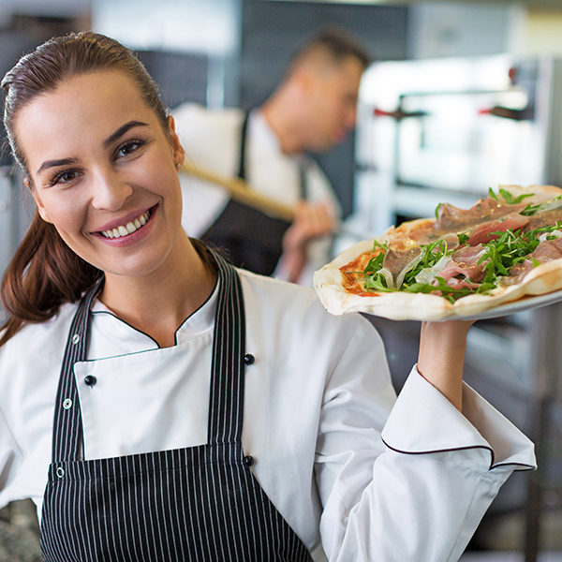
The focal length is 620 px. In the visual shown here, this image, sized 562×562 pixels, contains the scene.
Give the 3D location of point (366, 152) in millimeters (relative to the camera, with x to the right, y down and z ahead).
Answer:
(377, -566, 2719)

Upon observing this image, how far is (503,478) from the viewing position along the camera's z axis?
0.95 metres

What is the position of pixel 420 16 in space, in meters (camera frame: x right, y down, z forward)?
(0.62, -1.18, 2.76)

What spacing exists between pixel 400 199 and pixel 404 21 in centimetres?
77

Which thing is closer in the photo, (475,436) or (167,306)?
(475,436)

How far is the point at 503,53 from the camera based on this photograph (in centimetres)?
312

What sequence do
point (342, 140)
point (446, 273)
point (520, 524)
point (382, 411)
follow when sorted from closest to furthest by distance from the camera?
point (446, 273), point (382, 411), point (520, 524), point (342, 140)

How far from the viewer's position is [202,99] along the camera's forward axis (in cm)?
250

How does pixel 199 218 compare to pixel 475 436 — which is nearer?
pixel 475 436

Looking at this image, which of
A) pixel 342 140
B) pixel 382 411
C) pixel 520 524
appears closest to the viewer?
pixel 382 411

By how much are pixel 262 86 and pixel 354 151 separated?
1.61 feet

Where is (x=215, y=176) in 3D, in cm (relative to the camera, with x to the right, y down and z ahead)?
(-26, -42, 249)

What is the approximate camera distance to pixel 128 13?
2.40m

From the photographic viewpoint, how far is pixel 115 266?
1.05 meters

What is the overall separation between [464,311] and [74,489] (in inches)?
29.0

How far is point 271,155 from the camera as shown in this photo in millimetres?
2562

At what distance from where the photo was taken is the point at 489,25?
122 inches

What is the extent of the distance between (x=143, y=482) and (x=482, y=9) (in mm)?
2896

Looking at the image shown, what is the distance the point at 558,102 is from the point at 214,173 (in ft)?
4.31

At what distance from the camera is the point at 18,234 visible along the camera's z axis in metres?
2.26

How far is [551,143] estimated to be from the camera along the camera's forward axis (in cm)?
227

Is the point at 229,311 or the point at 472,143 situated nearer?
the point at 229,311

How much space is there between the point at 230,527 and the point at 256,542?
0.17 ft
